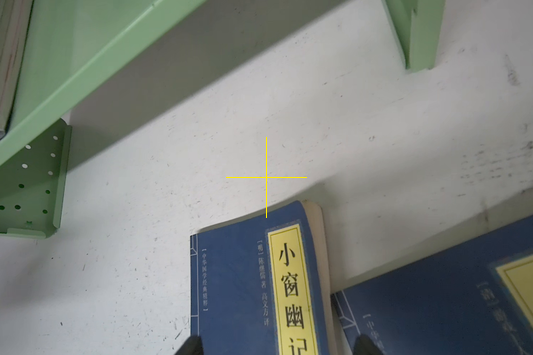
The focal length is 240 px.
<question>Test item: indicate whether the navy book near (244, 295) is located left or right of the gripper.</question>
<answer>left</answer>
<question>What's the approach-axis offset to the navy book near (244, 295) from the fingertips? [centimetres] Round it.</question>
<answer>8</answer>
